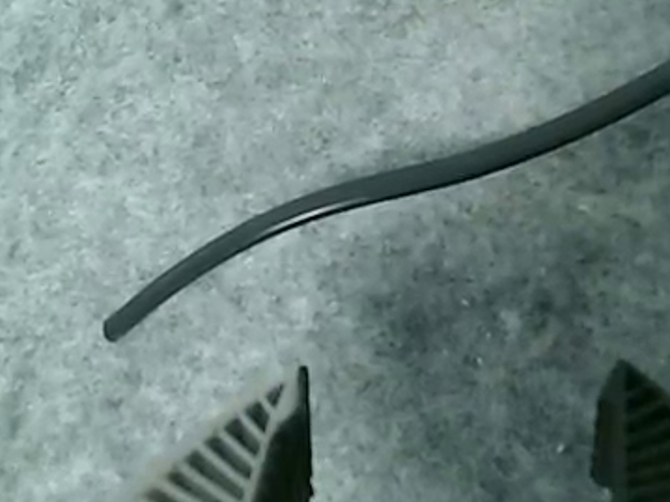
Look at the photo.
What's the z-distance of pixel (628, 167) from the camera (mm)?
138
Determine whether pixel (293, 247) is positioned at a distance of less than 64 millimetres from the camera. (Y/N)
N
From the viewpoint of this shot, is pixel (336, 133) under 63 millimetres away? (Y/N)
N
